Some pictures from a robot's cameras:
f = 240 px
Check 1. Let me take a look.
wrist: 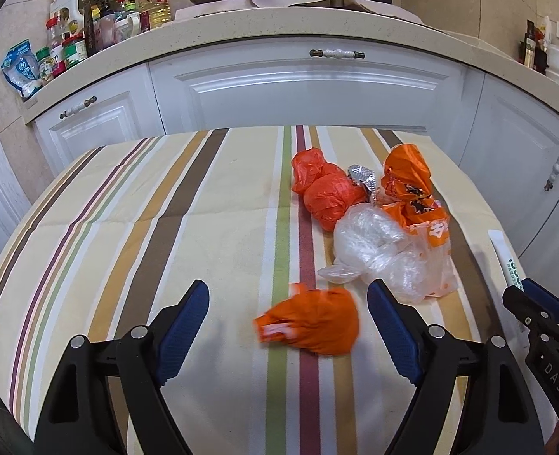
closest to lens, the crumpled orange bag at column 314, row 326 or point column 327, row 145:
The crumpled orange bag at column 314, row 326.
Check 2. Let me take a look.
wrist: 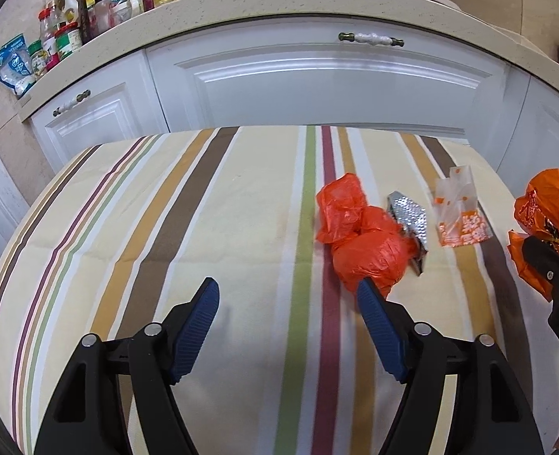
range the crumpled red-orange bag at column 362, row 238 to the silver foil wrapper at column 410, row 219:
6.9cm.
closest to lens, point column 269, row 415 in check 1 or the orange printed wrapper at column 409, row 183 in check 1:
Point column 269, row 415 in check 1.
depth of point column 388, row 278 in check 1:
13.6cm.
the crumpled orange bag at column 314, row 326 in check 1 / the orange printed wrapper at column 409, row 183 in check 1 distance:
14.4cm.
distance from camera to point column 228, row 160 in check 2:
26.5cm.
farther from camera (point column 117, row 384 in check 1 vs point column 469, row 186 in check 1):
Point column 469, row 186 in check 1.
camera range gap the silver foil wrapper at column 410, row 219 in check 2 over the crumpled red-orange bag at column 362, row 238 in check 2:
3.8cm.
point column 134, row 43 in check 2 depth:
25.8cm.
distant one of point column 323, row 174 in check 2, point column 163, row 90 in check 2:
Point column 163, row 90 in check 2.
